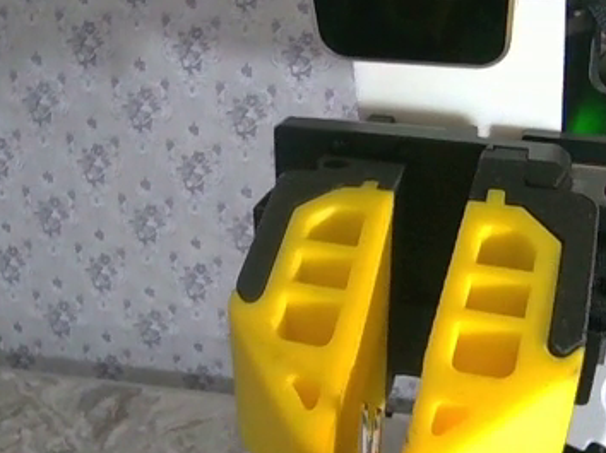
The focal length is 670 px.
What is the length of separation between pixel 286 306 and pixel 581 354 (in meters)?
0.05

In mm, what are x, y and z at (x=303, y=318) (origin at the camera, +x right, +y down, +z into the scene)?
(0, 17, 124)

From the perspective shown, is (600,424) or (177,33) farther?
(177,33)

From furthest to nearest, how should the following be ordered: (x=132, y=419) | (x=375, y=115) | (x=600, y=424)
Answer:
(x=132, y=419) > (x=600, y=424) > (x=375, y=115)

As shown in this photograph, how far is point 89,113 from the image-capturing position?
2.474 feet

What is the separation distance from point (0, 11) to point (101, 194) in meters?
0.22

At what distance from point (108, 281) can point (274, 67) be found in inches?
12.71

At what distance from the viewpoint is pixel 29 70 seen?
2.471 feet

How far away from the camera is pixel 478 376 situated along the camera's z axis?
0.11m

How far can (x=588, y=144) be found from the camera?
0.517ft

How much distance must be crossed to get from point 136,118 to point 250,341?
665mm

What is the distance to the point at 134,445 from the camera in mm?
641

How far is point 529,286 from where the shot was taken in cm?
11.8

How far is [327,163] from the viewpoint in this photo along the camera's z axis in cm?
16.0

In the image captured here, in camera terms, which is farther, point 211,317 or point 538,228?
point 211,317

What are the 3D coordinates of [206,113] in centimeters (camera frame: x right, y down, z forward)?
(-10.2, -12.0, 72.9)

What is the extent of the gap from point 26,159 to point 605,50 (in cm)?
67.7

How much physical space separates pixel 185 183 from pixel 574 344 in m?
0.68

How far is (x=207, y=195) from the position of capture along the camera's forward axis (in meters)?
0.76

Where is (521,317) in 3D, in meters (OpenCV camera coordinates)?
(0.040, 0.017, 0.120)

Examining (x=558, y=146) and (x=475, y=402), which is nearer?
(x=475, y=402)

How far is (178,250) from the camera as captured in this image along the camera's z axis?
781 millimetres

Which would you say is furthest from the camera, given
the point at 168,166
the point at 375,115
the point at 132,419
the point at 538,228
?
the point at 168,166
